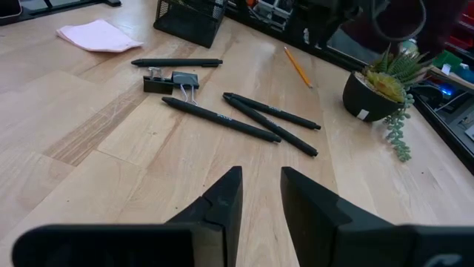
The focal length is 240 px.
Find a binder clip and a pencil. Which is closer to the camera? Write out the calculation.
Binder clip: at (158, 84), depth ≈ 27.6 cm
Pencil: at (286, 51), depth ≈ 57.0 cm
Comparison: 27.6 < 57.0
Closer to the camera: binder clip
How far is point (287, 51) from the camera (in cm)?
57.0
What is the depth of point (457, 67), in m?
2.019
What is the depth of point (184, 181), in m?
0.201
